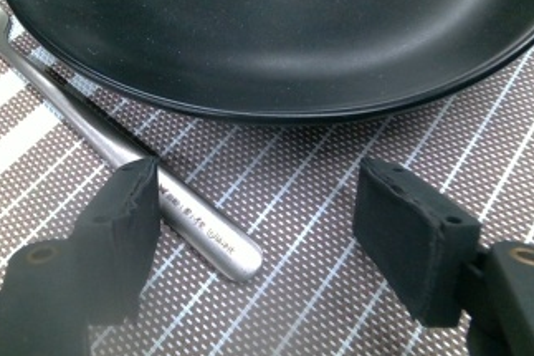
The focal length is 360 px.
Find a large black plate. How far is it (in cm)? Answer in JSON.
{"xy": [263, 42], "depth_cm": 12.4}
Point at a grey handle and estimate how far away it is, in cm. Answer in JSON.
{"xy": [200, 224], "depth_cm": 10.5}
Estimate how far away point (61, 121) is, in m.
0.127
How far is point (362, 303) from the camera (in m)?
0.099
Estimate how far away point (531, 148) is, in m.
0.115
